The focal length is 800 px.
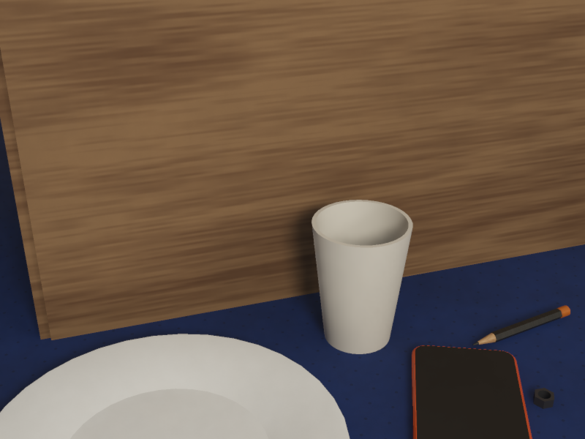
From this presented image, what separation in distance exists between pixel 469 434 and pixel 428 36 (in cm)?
28.8

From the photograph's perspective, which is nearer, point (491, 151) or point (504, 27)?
point (504, 27)

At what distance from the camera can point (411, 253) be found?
27.17 inches

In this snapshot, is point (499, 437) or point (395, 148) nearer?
point (499, 437)

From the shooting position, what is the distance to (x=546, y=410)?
0.548 meters

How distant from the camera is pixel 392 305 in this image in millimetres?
591

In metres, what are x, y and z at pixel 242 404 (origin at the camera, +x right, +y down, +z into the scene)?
(-0.034, 0.126, 0.547)

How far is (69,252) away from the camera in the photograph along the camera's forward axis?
59.0 cm

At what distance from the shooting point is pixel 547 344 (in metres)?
0.613

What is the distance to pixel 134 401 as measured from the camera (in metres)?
0.551

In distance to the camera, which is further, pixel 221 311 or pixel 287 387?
pixel 221 311

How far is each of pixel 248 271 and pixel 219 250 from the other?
3.3 cm

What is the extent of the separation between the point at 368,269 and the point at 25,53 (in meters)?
0.269

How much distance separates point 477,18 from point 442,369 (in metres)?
0.263

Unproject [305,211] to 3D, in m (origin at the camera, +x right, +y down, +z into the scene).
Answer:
(0.010, -0.007, 0.637)

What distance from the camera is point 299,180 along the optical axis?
2.044 feet

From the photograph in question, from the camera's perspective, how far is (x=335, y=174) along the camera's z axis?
63.1 centimetres
